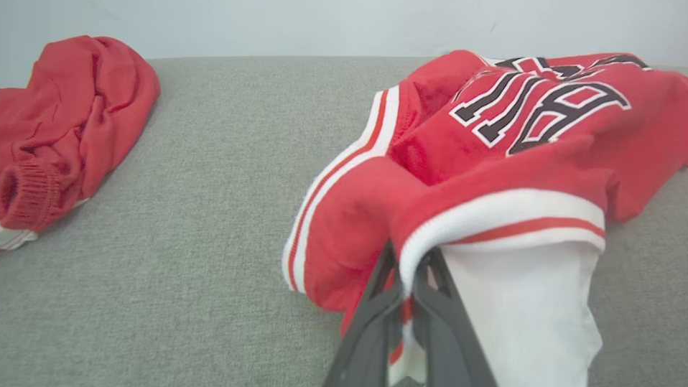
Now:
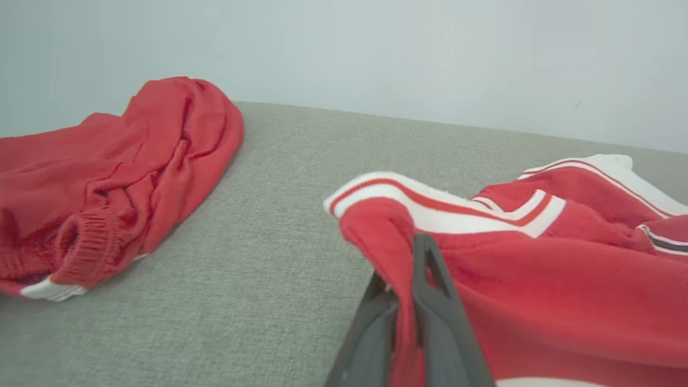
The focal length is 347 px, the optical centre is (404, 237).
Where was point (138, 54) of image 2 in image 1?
[28, 26]
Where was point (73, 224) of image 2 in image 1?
[10, 173]
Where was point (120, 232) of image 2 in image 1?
[57, 176]
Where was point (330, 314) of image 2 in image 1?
[269, 218]
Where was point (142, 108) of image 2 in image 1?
[48, 71]
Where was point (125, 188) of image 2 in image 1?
[51, 145]
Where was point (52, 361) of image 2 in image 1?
[21, 295]
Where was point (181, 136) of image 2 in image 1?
[95, 93]
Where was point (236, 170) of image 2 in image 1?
[159, 118]
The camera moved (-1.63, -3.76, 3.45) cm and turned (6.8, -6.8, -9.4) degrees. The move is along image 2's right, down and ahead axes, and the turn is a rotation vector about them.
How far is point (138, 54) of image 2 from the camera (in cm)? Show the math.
In image 1: (28, 26)
Lens distortion: too large to triangulate
Depth ≈ 51.7 cm
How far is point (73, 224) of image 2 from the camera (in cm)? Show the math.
In image 1: (10, 173)
Lens distortion: too large to triangulate
Depth ≈ 16.9 cm
